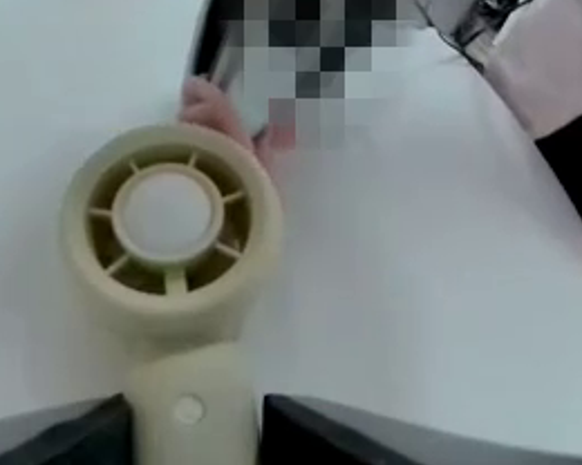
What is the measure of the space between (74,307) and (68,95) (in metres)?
0.136

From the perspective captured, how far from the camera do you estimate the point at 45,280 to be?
11.4 centimetres

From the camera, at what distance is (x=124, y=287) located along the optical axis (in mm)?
82

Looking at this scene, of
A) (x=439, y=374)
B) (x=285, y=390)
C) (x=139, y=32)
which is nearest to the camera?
(x=285, y=390)

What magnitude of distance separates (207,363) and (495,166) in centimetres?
23.8

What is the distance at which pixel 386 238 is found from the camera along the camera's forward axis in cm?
17.2

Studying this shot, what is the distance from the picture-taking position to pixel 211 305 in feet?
0.279

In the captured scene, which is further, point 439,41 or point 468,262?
point 439,41

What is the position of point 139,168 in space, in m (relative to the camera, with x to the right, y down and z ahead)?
(-0.046, -0.020, 0.095)

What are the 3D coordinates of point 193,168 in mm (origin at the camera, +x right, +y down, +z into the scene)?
(-28, -19, 97)

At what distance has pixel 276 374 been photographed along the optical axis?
0.126 meters

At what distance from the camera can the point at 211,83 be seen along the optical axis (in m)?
0.144

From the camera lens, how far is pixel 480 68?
0.310m

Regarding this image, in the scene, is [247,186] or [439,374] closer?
[247,186]

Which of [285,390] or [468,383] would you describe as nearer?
[285,390]

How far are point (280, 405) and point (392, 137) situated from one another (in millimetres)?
179

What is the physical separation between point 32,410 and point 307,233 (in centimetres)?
13.8

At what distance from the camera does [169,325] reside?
3.26 inches

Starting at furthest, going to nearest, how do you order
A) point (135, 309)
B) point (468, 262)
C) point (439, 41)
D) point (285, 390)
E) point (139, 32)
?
1. point (439, 41)
2. point (139, 32)
3. point (468, 262)
4. point (285, 390)
5. point (135, 309)

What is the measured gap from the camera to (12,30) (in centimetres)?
18.5

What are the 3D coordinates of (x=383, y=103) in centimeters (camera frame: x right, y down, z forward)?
(6.6, -8.8, 23.2)

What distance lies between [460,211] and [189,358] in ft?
0.577

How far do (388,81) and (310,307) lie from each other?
0.191 meters
